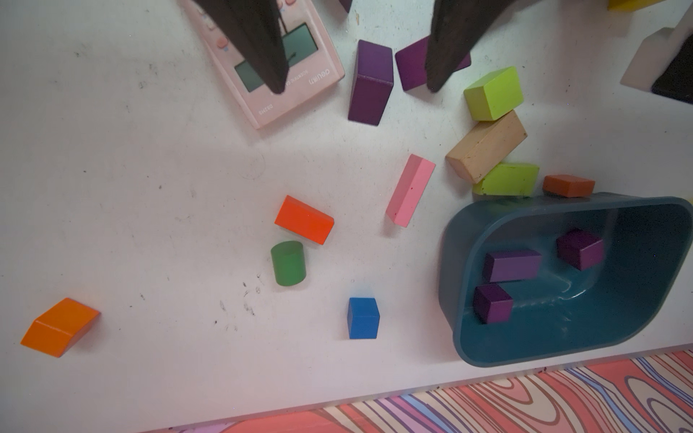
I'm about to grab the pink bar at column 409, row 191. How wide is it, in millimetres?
26 millimeters.

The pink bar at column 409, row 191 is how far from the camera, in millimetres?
221 millimeters.

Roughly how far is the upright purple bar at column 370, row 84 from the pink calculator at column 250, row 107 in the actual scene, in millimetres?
95 millimeters.

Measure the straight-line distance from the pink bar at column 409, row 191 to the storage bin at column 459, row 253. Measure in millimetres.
72 millimeters.

